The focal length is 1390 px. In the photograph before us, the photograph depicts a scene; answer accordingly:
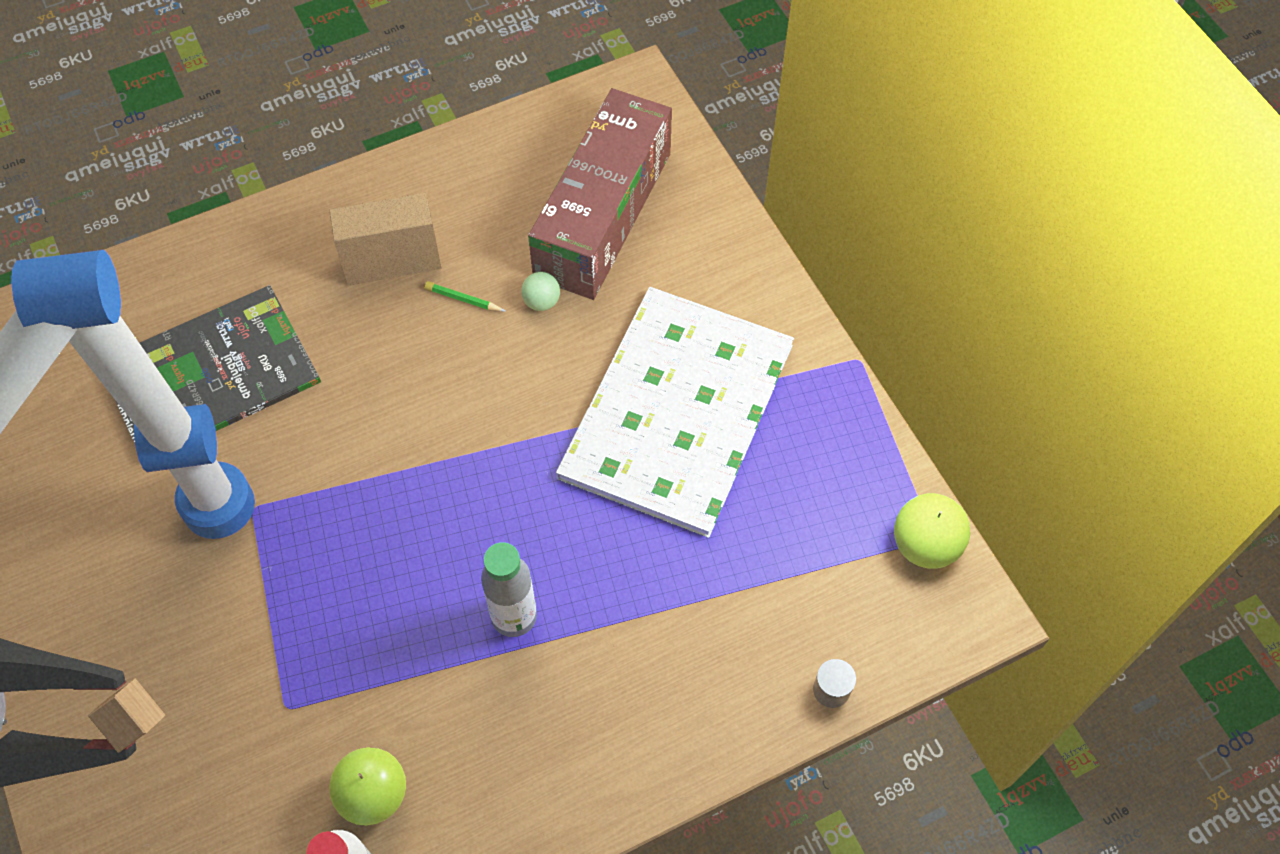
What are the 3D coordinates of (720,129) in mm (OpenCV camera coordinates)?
(157, -581, 2721)

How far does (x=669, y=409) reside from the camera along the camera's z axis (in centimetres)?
137.3

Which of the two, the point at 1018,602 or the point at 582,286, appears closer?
the point at 1018,602

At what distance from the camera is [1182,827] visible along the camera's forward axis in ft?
6.871

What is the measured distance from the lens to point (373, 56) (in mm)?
2805

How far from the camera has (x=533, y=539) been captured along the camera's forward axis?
132.4cm

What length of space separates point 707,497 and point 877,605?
7.40 inches

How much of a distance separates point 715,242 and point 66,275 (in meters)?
0.724

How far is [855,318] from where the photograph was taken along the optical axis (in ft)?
6.231

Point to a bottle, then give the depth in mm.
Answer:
(508, 590), 1186 mm

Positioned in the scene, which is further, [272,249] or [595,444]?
[272,249]

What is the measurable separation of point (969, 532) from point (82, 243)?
1.922 m

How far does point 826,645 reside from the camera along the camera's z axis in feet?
4.191

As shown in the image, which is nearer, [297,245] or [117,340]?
[117,340]

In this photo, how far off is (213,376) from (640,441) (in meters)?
0.435

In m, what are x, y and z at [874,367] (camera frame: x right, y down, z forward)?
(0.321, -0.081, 1.907)

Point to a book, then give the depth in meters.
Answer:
(233, 359), 1.406 meters

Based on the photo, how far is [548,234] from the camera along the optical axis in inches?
54.99

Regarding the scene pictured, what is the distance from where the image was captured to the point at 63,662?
3.183 ft
